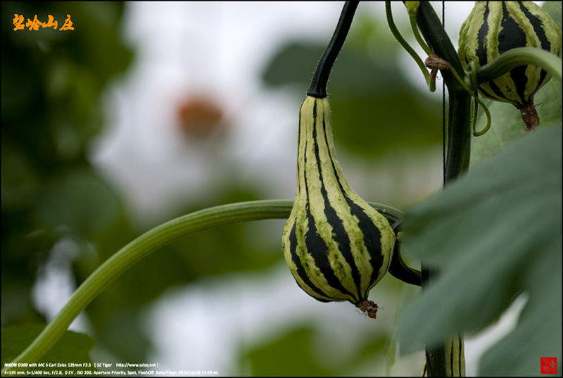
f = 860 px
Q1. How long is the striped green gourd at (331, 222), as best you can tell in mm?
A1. 130 mm

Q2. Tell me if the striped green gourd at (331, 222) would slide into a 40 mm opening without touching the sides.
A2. no

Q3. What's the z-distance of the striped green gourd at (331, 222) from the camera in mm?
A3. 489 mm

